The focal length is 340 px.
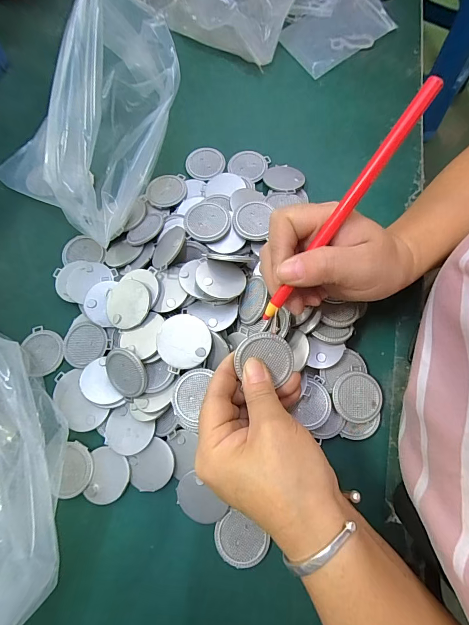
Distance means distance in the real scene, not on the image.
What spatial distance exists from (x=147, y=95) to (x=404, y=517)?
0.420 metres

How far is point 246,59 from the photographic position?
389mm

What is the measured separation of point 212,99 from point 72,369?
1.079 feet

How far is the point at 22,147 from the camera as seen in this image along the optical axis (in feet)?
1.217

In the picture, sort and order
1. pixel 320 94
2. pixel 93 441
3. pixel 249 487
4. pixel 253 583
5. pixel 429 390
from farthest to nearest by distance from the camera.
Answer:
pixel 320 94 > pixel 93 441 > pixel 253 583 > pixel 429 390 > pixel 249 487

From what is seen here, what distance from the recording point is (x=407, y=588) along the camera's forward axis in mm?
178

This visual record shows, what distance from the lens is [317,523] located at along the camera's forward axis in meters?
0.168

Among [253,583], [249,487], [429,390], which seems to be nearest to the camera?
[249,487]

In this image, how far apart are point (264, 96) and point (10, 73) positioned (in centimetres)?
30.2

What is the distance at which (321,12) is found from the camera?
401 millimetres

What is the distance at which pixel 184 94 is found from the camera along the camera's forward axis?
38.9 centimetres

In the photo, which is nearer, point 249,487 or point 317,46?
point 249,487

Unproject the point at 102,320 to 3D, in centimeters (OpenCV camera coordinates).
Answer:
(-11.4, 0.7, 29.4)

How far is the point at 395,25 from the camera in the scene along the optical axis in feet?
1.268

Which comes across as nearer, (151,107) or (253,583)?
(253,583)

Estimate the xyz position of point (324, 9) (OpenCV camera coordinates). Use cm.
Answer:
(10.9, -36.6, 40.1)

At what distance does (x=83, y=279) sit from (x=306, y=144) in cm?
26.4

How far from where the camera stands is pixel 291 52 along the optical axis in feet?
1.289

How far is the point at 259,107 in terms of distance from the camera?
376 millimetres

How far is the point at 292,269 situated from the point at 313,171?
19.0 cm

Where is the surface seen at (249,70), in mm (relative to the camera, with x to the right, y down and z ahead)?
(18, -281, 389)

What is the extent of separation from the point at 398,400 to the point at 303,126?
0.979 feet

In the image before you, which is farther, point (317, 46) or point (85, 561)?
point (317, 46)
